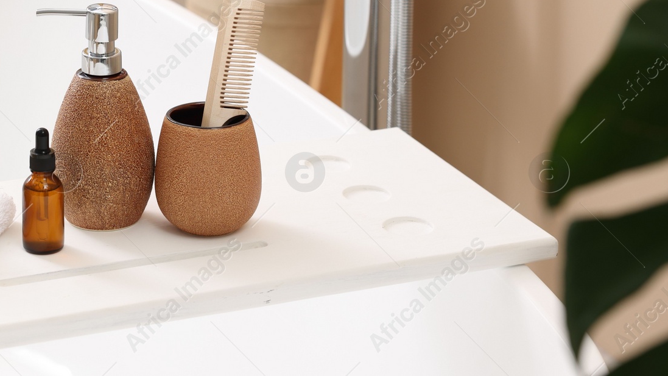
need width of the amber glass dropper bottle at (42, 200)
~2.8 cm
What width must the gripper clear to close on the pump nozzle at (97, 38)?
~3.3 cm
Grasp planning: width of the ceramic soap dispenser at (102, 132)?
~7.4 cm
